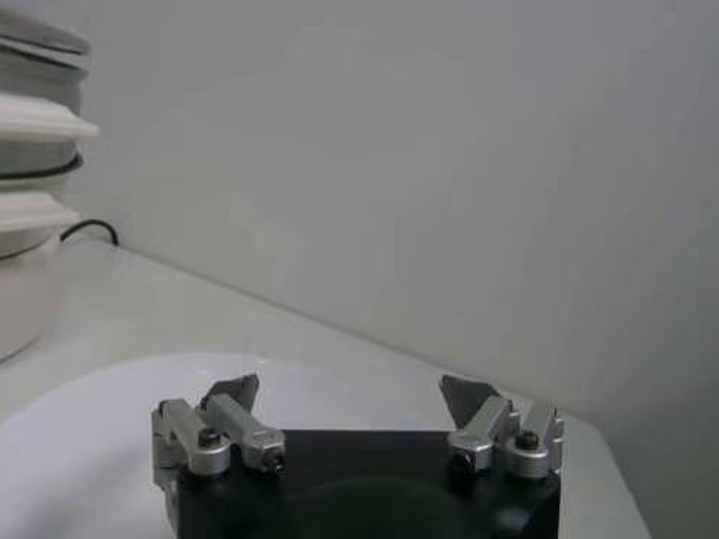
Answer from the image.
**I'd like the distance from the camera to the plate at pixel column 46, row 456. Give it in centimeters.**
26.1 cm

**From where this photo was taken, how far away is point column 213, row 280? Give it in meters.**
0.593 m

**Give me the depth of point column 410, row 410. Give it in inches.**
17.5 in

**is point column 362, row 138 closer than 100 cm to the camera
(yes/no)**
yes

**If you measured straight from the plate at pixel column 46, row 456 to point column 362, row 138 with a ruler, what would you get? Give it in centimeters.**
39.7 cm

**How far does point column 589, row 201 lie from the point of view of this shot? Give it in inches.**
18.7 in

